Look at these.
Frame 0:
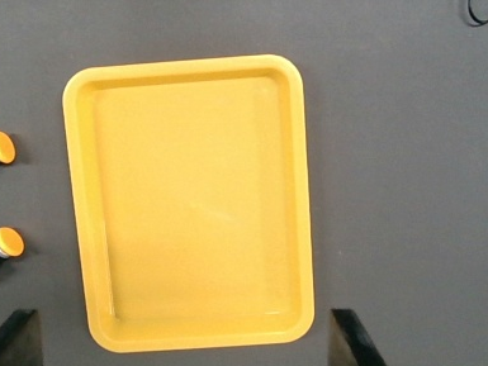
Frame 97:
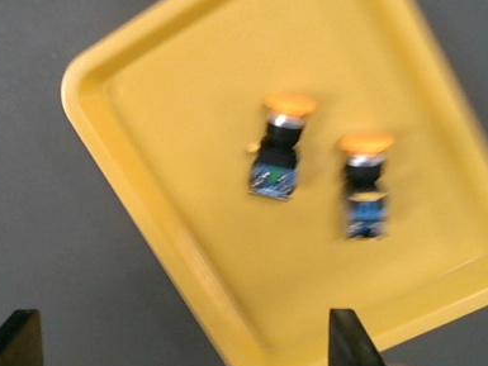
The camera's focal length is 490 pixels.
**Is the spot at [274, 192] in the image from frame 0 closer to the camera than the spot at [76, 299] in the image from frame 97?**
No

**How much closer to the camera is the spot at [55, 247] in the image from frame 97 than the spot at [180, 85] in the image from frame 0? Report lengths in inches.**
4.3 inches

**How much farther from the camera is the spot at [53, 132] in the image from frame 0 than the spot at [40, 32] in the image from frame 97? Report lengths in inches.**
6.5 inches

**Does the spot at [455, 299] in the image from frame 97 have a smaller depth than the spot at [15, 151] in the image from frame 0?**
Yes

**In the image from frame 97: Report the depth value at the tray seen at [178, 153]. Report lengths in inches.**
16.4 inches

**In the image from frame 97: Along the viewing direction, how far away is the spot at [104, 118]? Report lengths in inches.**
16.0 inches

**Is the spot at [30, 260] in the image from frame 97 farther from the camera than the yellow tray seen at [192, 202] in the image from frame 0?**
No

